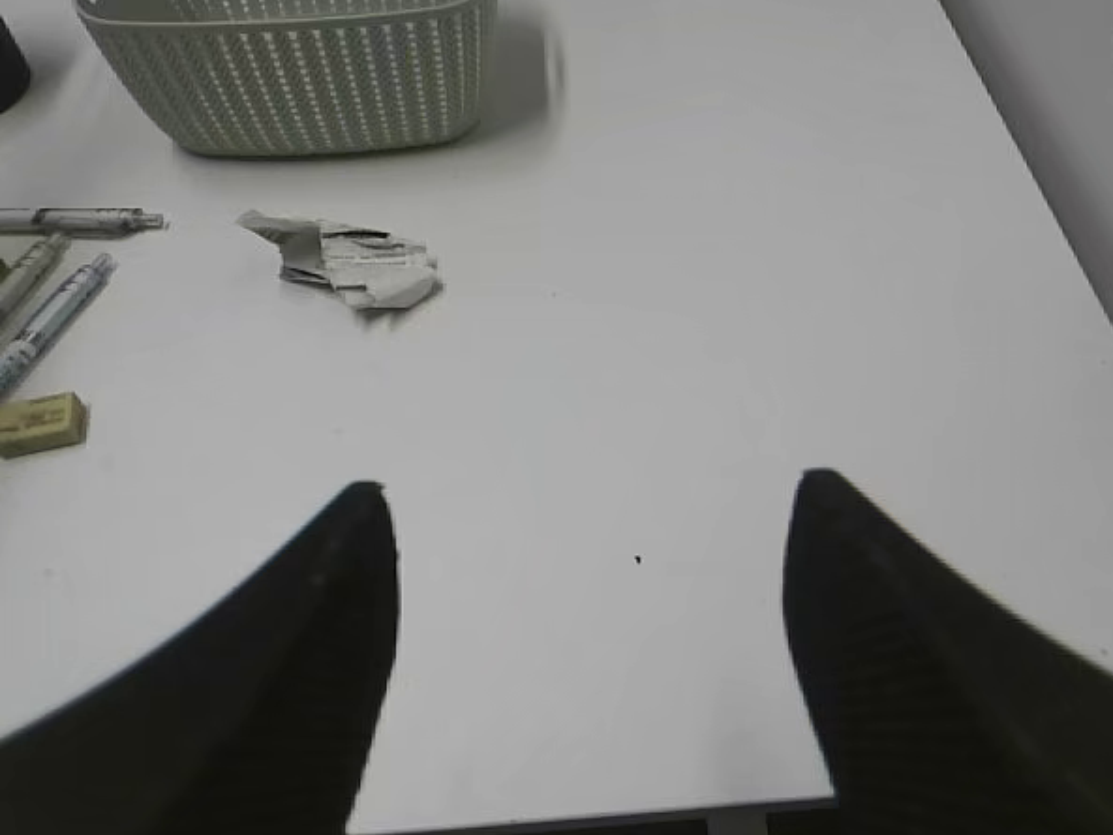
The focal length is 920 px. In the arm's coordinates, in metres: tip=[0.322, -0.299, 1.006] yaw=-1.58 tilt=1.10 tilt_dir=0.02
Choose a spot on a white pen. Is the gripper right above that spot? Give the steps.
White pen: at (47, 248)
Where the gripper would land: below the image
Error right in the image ~ -0.277 m
Error up in the image ~ 0.274 m
Image right, in the arm's axes = (cos(yaw), sin(yaw)) = (cos(-1.58), sin(-1.58)) = (-0.009, -1.000)
Image up, in the arm's axes = (-sin(yaw), cos(yaw)) = (1.000, -0.009)
Move = error right * image right + error up * image up = -0.277 * (-0.009, -1.000) + 0.274 * (1.000, -0.009) = (0.276, 0.275) m
New position = tip + move = (0.322, -0.299) + (0.276, 0.275) = (0.598, -0.024) m
Length of the move = sqrt(0.276**2 + 0.275**2) = 0.390 m
Lined up (within 0.02 m)? 0.390 >= 0.02, so no
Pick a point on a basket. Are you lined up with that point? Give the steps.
Basket: at (256, 45)
Where the gripper would land: below the image
Error right in the image ~ -0.163 m
Error up in the image ~ 0.335 m
Image right, in the arm's axes = (cos(yaw), sin(yaw)) = (cos(-1.58), sin(-1.58)) = (-0.009, -1.000)
Image up, in the arm's axes = (-sin(yaw), cos(yaw)) = (1.000, -0.009)
Move = error right * image right + error up * image up = -0.163 * (-0.009, -1.000) + 0.335 * (1.000, -0.009) = (0.336, 0.160) m
New position = tip + move = (0.322, -0.299) + (0.336, 0.160) = (0.658, -0.139) m
Length of the move = sqrt(0.336**2 + 0.160**2) = 0.372 m
Lined up (within 0.02 m)? 0.372 >= 0.02, so no
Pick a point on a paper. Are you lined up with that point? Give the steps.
Paper: at (381, 271)
Where the gripper would land: below the image
Error right in the image ~ -0.110 m
Error up in the image ~ 0.256 m
Image right, in the arm's axes = (cos(yaw), sin(yaw)) = (cos(-1.58), sin(-1.58)) = (-0.009, -1.000)
Image up, in the arm's axes = (-sin(yaw), cos(yaw)) = (1.000, -0.009)
Move = error right * image right + error up * image up = -0.110 * (-0.009, -1.000) + 0.256 * (1.000, -0.009) = (0.257, 0.108) m
New position = tip + move = (0.322, -0.299) + (0.257, 0.108) = (0.579, -0.191) m
Length of the move = sqrt(0.257**2 + 0.108**2) = 0.279 m
Lined up (within 0.02 m)? 0.279 >= 0.02, so no
